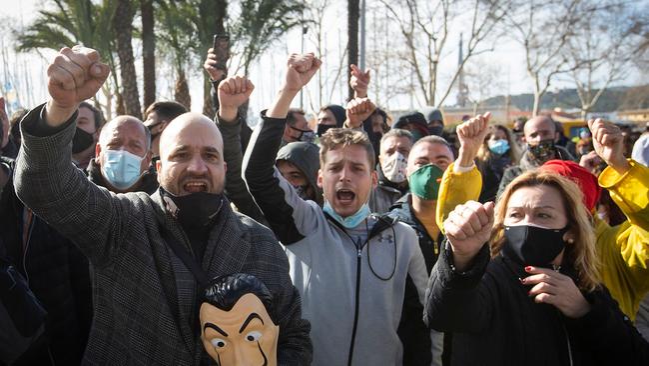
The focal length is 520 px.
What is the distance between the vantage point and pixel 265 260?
6.61 ft

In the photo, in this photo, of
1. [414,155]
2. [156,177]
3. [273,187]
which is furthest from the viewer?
[414,155]

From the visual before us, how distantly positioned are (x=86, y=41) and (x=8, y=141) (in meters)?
13.3

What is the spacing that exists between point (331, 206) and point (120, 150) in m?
1.23

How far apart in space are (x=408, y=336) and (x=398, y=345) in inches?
5.7

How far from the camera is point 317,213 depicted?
264 cm

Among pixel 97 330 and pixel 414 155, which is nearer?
pixel 97 330

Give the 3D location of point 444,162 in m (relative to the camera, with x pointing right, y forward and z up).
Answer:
(0.82, 3.56, 0.14)

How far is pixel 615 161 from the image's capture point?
8.71 ft

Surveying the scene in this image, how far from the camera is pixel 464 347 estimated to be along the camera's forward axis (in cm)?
216

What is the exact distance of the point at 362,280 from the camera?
247 cm

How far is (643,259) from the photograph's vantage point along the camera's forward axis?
252 centimetres

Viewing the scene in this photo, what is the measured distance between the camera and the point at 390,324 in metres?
2.47

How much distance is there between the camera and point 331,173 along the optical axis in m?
2.69

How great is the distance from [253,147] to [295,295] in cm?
71

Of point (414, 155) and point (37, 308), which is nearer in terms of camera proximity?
point (37, 308)

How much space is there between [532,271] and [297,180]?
1.67 metres

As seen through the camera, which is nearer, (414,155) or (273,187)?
(273,187)

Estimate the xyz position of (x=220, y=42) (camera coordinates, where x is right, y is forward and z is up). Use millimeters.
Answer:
(-649, 3246, 873)

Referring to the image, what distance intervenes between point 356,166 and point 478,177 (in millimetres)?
605

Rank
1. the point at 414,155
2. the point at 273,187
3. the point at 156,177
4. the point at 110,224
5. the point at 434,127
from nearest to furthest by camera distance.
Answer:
the point at 110,224, the point at 273,187, the point at 156,177, the point at 414,155, the point at 434,127

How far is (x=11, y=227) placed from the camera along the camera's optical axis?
234cm

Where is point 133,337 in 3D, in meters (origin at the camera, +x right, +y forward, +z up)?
(-0.66, 1.80, -0.53)
